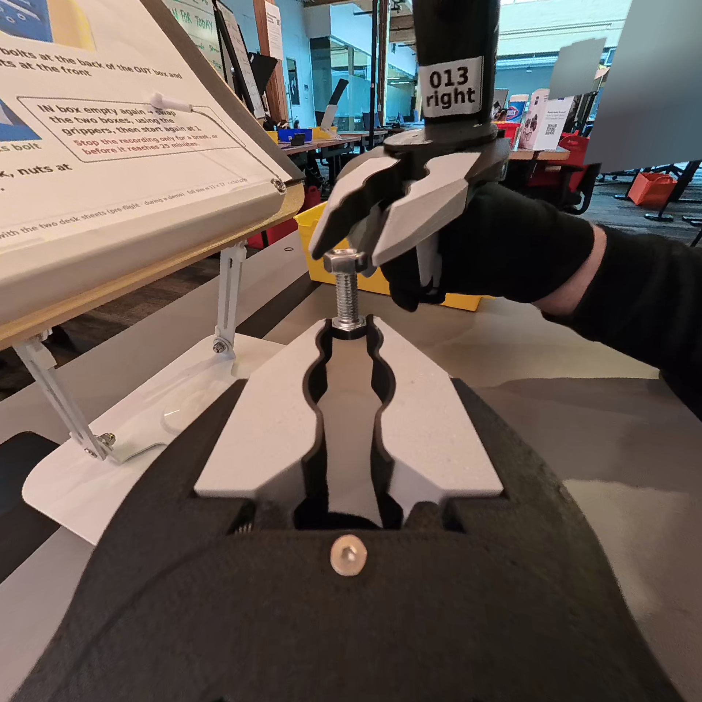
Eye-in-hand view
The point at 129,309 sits 184.0 centimeters from the camera.
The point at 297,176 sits 26.7 centimeters from the camera.
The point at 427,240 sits 15.8 centimeters from the camera.
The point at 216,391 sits 28.5 centimeters from the camera.
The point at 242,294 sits 46.8 centimeters from the camera.
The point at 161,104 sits 19.6 centimeters from the camera.
